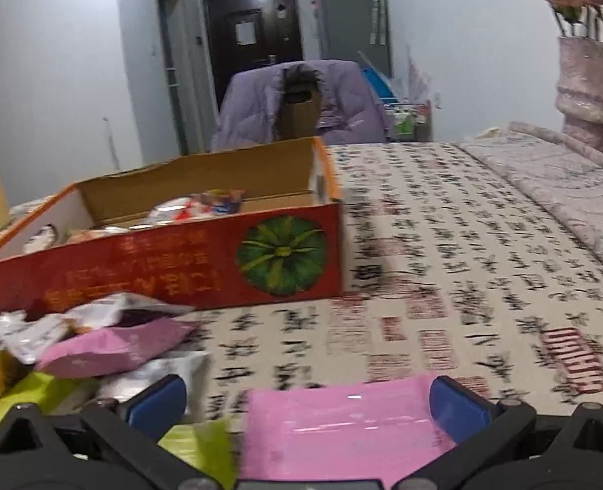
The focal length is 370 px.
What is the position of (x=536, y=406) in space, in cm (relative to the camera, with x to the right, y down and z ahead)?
(12.0, 7.8, 15.0)

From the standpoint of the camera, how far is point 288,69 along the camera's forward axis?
1.121 meters

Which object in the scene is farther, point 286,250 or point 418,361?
point 286,250

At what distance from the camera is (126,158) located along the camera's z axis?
2.659m

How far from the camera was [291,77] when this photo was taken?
1.133 meters

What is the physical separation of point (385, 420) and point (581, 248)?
0.271m

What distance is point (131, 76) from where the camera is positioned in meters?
2.454

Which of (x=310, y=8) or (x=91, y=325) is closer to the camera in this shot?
(x=91, y=325)

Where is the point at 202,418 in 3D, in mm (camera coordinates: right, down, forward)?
(-52, 88, 175)

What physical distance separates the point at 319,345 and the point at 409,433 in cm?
8.0

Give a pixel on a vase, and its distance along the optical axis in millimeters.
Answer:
(589, 78), 431 millimeters

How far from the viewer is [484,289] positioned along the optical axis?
0.806 ft

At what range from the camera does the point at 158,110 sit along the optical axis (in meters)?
2.982

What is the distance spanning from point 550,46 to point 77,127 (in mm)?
3034

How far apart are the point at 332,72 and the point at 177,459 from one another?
1223mm

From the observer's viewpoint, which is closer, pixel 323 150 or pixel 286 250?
pixel 286 250

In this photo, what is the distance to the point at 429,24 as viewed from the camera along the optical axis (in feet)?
5.358

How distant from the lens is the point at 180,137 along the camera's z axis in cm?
355.1
